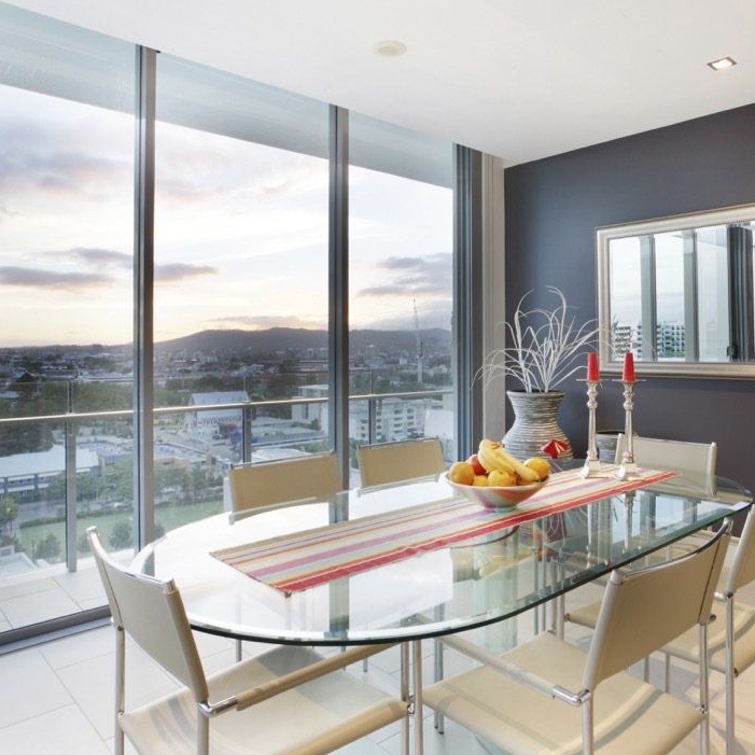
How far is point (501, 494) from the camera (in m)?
2.047
